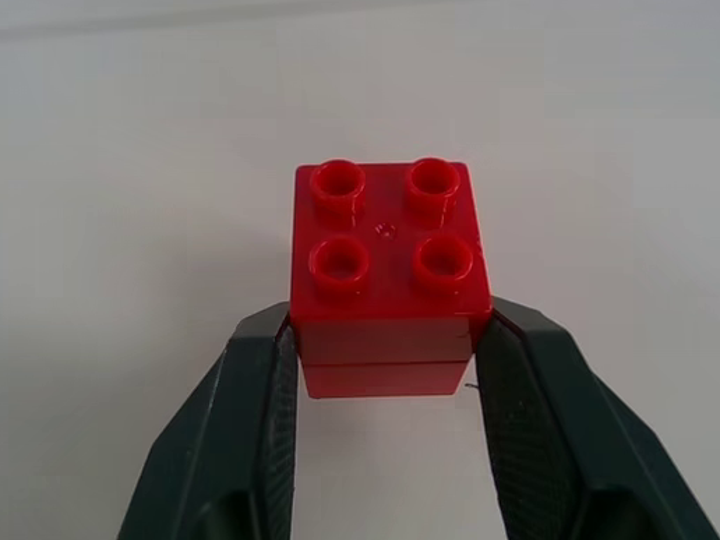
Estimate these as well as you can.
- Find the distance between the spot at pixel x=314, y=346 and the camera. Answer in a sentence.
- That's 9.2 cm.
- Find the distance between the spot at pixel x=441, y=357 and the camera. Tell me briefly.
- 9.7 cm from the camera.
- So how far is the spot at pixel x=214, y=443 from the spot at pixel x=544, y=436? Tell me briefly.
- 3.8 cm or so.
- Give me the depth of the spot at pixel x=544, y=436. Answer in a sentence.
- The depth is 6.4 cm.
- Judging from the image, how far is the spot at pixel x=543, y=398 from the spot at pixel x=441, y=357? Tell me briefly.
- ~3.2 cm
